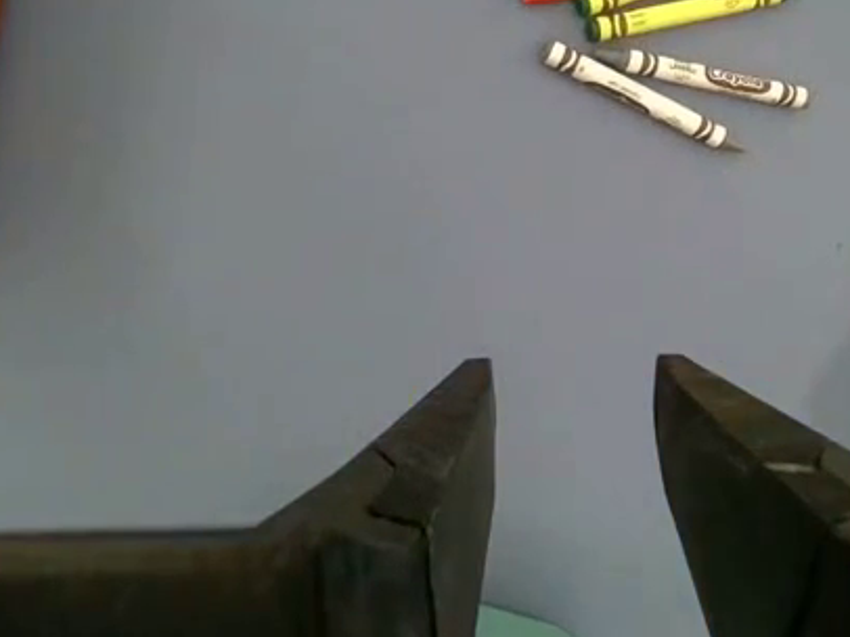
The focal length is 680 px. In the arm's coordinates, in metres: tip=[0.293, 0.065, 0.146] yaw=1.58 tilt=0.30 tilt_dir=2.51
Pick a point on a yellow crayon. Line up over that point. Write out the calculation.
Yellow crayon: pixel (702, 9)
Where the gripper would land: (464, 283)
Offset right in the picture ≈ 0.091 m
Offset up in the picture ≈ 0.103 m
Picture right, in the arm's axes = (cos(yaw), sin(yaw)) = (cos(1.58), sin(1.58)) = (-0.009, 1.000)
Picture up, in the arm's axes = (-sin(yaw), cos(yaw)) = (-1.000, -0.009)
Move = offset right × picture right + offset up × picture up = 0.091 × (-0.009, 1.000) + 0.103 × (-1.000, -0.009) = (-0.104, 0.090) m
Goal = tip + move = (0.293, 0.065) + (-0.104, 0.090) = (0.189, 0.155) m
Length of the move = √((-0.104)² + 0.090²) = 0.138 m
Lined up before the move (within 0.02 m)? 0.138 ≥ 0.02, so no
